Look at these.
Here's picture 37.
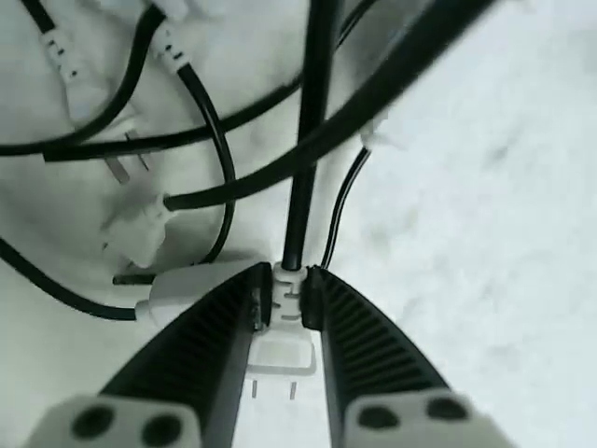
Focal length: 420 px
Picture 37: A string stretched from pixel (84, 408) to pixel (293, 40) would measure 11.8cm.
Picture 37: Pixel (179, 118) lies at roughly 15.2cm from the camera.
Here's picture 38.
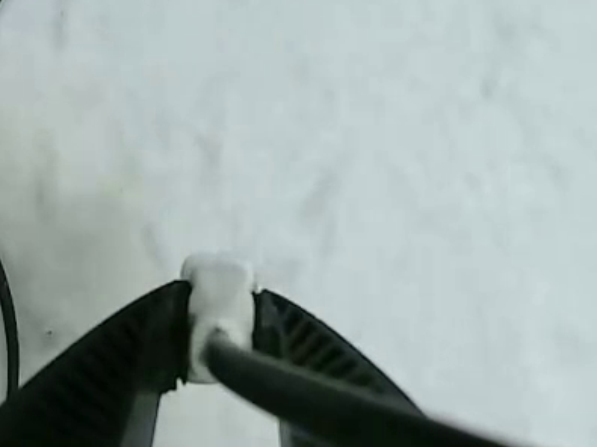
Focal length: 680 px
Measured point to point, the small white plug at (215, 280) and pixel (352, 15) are 11.9cm apart.
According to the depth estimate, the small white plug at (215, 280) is 13.4cm from the camera.
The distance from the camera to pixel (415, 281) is 21.0cm.
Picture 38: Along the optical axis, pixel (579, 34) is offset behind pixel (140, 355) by 10.4cm.
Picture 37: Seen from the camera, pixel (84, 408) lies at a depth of 7.3cm.
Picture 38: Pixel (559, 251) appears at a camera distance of 21.0cm.
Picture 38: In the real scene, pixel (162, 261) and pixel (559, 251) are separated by 11.8cm, point to point.
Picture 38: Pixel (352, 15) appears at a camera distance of 21.9cm.
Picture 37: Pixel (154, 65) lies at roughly 14.3cm from the camera.
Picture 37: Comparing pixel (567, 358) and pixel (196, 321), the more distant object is pixel (567, 358).
